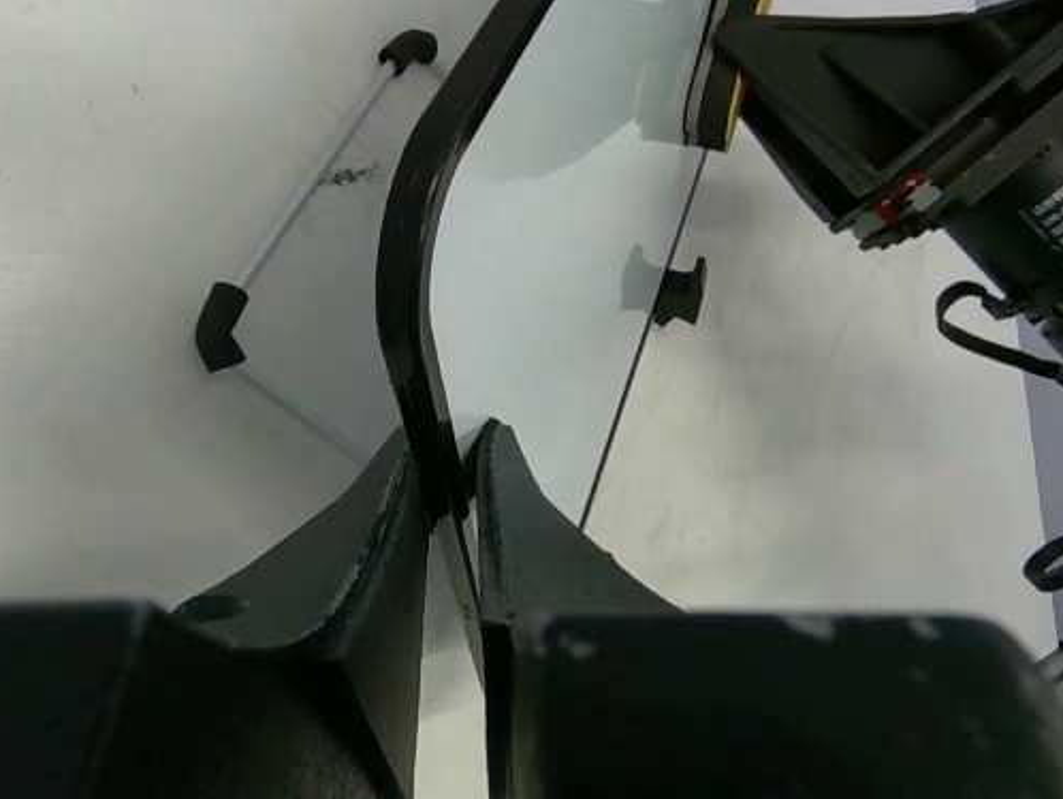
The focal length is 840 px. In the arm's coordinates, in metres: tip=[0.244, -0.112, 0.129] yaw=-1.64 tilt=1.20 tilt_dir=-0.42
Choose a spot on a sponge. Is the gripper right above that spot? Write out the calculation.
Sponge: pixel (718, 105)
Spot straight below the gripper: (187, 464)
Error right in the image ~ 0.154 m
Error up in the image ~ 0.134 m
Image right, in the arm's axes = (cos(yaw), sin(yaw)) = (cos(-1.64), sin(-1.64)) = (-0.069, -0.998)
Image up, in the arm's axes = (-sin(yaw), cos(yaw)) = (0.998, -0.069)
Move = error right * image right + error up * image up = 0.154 * (-0.069, -0.998) + 0.134 * (0.998, -0.069) = (0.123, -0.163) m
Goal = tip + move = (0.244, -0.112) + (0.123, -0.163) = (0.367, -0.275) m
Length of the move = sqrt(0.123**2 + (-0.163)**2) = 0.204 m
Lined up (within 0.02 m)? 0.204 >= 0.02, so no
